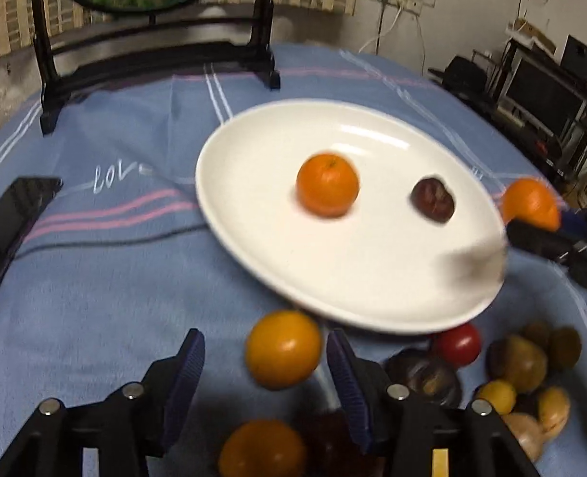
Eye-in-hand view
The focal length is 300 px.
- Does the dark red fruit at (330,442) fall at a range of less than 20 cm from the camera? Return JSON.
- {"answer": true}
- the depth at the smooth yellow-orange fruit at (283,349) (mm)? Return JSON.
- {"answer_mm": 121}
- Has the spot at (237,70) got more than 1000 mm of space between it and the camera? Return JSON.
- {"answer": false}
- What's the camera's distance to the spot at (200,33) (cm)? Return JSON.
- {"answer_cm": 82.9}
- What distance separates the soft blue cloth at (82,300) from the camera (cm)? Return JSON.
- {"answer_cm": 14.6}
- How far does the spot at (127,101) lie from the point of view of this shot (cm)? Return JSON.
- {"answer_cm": 31.9}
